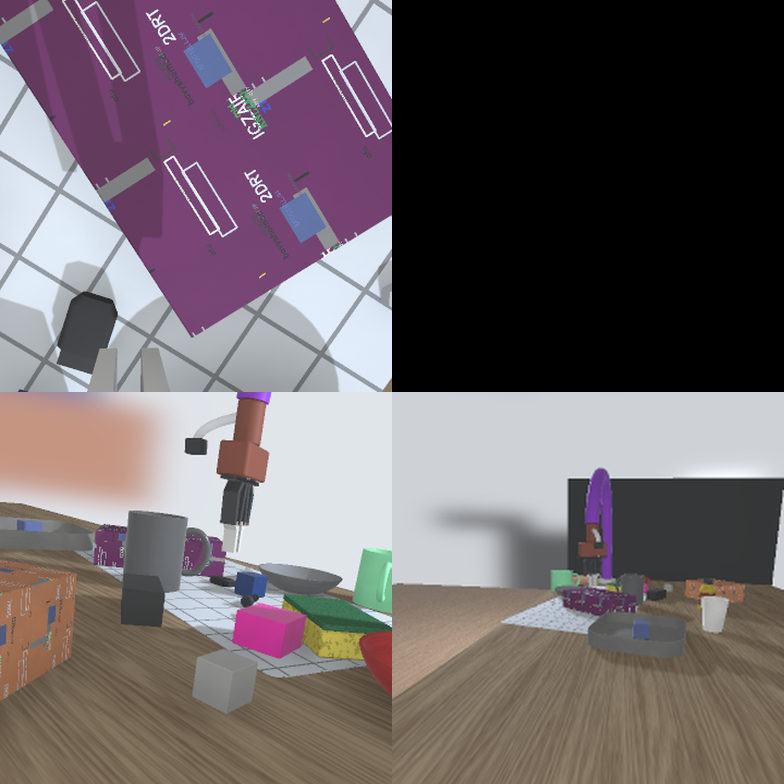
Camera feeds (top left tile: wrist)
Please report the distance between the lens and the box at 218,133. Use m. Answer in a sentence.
Along the camera's viewing axis, the box at 218,133 is 0.135 m out.

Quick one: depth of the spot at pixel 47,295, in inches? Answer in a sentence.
The spot at pixel 47,295 is at a depth of 7.2 in.

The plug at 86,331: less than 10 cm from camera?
No

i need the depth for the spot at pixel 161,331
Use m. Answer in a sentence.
Along the camera's viewing axis, the spot at pixel 161,331 is 0.196 m out.

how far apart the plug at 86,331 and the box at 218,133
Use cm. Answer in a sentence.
The segment joining the plug at 86,331 and the box at 218,133 has a length of 12.3 cm.

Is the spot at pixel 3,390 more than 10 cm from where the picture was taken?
Yes

